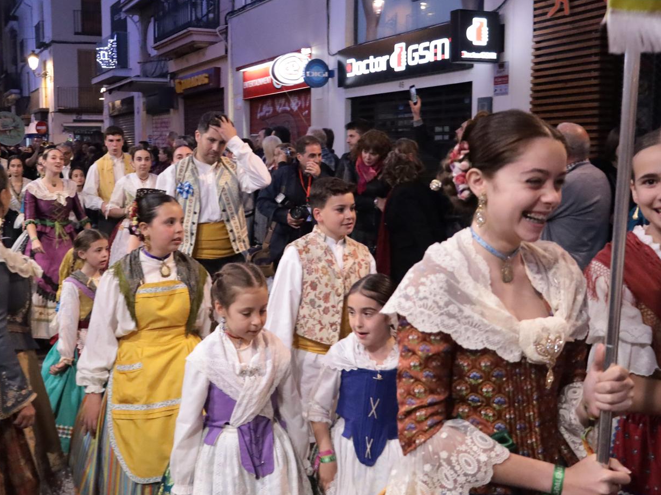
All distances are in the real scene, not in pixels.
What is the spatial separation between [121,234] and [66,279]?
5.10 ft

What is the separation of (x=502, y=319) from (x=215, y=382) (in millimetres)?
1617

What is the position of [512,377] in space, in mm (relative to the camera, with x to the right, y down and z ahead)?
(456, 328, 1974)

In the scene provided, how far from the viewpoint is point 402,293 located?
79.4 inches

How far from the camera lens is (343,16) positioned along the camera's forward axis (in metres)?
12.8

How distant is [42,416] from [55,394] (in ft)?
2.34

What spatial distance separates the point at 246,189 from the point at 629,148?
4.79m

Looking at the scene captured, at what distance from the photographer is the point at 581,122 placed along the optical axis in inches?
333

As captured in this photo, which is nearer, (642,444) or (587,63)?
(642,444)

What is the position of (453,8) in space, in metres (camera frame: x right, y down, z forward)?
(1.69, -3.33, 10.68)

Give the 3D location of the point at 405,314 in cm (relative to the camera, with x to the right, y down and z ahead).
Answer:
(19, 17, 197)

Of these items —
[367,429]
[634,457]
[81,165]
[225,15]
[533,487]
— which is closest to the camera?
[533,487]

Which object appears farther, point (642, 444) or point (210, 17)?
point (210, 17)

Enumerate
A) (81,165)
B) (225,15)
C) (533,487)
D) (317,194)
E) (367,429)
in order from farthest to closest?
1. (225,15)
2. (81,165)
3. (317,194)
4. (367,429)
5. (533,487)

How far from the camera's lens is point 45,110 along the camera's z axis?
30.0m

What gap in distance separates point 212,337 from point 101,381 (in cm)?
82

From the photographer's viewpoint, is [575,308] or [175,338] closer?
[575,308]

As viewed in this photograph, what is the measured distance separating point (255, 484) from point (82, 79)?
32.8 metres

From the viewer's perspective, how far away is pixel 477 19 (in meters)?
9.46

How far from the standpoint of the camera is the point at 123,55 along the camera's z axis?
23606mm

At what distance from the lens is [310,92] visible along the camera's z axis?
550 inches

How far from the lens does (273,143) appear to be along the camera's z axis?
9.40 metres

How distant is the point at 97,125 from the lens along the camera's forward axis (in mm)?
32658
